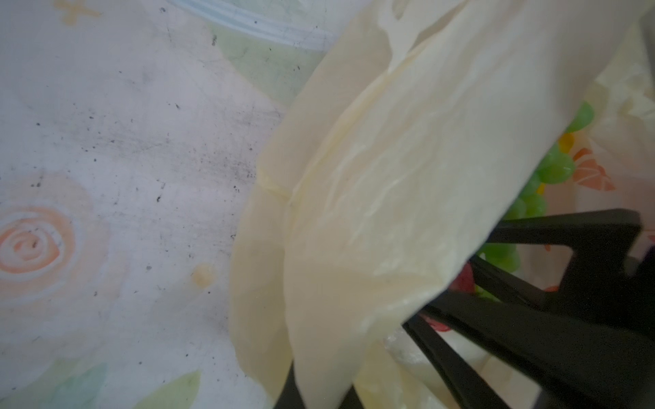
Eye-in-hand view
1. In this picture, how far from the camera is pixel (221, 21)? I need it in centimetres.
16.4 cm
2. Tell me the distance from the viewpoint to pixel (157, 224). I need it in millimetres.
131 mm
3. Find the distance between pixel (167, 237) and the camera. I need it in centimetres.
13.1 cm
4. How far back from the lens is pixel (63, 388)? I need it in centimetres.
10.9 cm
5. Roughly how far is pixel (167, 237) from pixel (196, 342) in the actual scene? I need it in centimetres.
5.6 cm
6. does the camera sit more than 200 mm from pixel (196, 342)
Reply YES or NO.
NO
